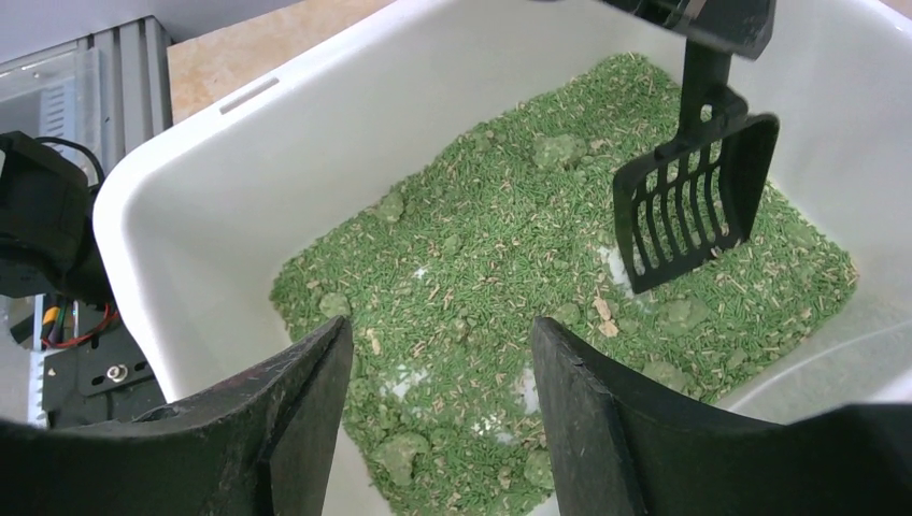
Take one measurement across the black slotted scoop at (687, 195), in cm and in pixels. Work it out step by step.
Actual size ≈ 13.8 cm
Edges: (635, 293), (740, 97)
Size in pixels = √((740 - 635)² + (293 - 97)²) = 222 px
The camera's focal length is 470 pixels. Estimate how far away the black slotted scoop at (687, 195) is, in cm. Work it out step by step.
Depth = focal length · actual size / size in pixels = 470 · 13.8 / 222 = 29.2 cm
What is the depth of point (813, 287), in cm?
31.7
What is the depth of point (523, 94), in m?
0.385
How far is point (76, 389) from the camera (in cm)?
36.1
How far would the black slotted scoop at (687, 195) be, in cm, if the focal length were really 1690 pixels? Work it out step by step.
Depth = focal length · actual size / size in pixels = 1690 · 13.8 / 222 = 105.1 cm
